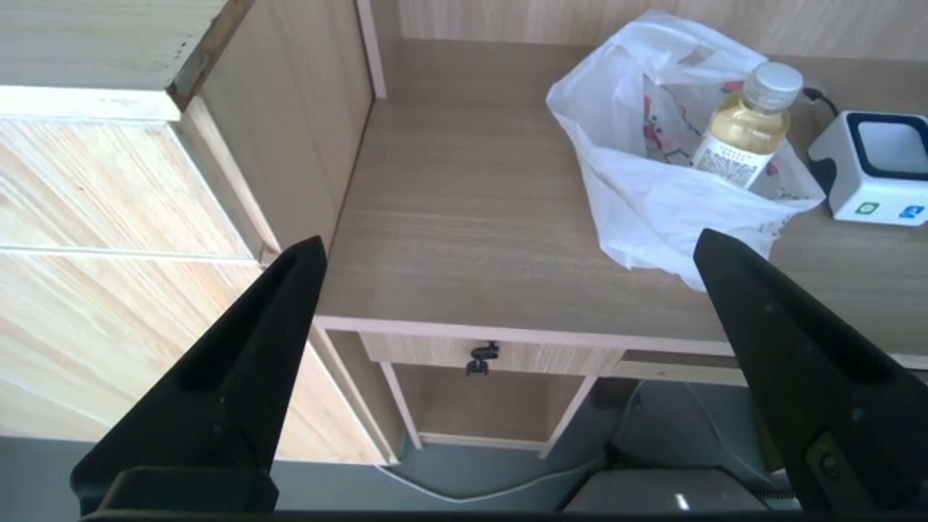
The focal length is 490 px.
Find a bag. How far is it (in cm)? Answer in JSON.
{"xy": [635, 99], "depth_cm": 59.2}
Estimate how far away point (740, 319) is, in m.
0.108
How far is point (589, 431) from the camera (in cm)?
109.4
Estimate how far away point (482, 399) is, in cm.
101.8
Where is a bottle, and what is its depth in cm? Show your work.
Pixel: (748, 125)
Edge pixels: (719, 106), (783, 137)
Size in pixels = sqrt((783 - 719)**2 + (137 - 106)**2) = 71 px
Real size ~ 5.9 cm
Distance from the camera = focal length * real size / size in pixels = 490 * 5.9 / 71 = 40.7 cm
